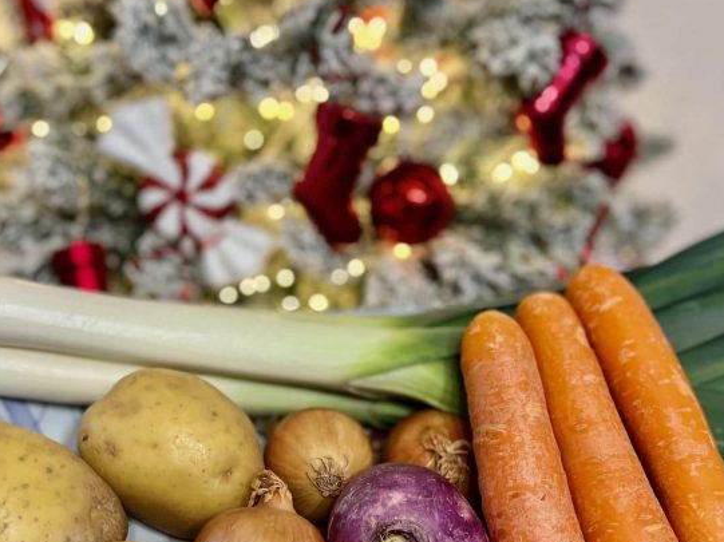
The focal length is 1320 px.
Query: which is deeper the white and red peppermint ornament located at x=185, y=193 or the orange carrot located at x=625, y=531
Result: white and red peppermint ornament
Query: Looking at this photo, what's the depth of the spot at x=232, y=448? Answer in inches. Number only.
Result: 21.5
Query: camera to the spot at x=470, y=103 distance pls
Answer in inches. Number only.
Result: 35.1
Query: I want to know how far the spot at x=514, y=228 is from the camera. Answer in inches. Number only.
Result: 34.9
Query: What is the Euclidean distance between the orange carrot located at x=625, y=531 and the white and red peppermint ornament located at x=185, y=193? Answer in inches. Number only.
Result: 16.1
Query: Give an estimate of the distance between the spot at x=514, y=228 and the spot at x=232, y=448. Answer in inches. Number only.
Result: 15.4
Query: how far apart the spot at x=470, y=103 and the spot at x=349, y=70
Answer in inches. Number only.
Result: 5.2
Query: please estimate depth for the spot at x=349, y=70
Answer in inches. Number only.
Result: 31.0
